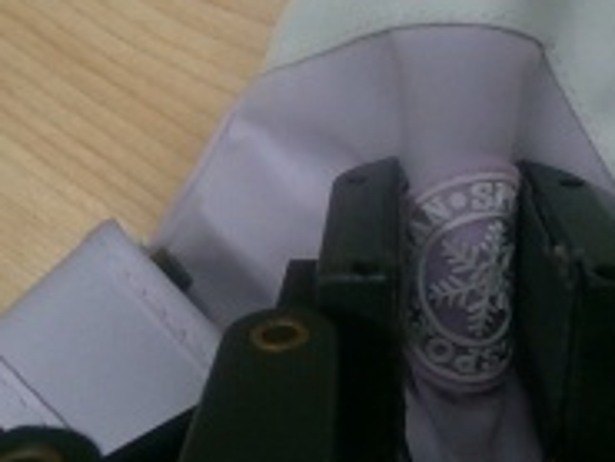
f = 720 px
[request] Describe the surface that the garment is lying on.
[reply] It is lying on a light surface with a wood-grain look.
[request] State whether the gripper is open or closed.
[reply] Partly open, with fabric between its jaws.
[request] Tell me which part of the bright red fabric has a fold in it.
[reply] The fabric isn't bright red; it is pale lavender, with a pale greenish-grey section at the top.
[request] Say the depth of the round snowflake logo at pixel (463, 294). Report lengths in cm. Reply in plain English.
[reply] The round snowflake logo at pixel (463, 294) lies at roughly 9.9 cm from the camera.
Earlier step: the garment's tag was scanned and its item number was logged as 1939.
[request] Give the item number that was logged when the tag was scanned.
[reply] 1939
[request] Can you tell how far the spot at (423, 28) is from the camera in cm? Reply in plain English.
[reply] The depth of the spot at (423, 28) is 13.9 cm.
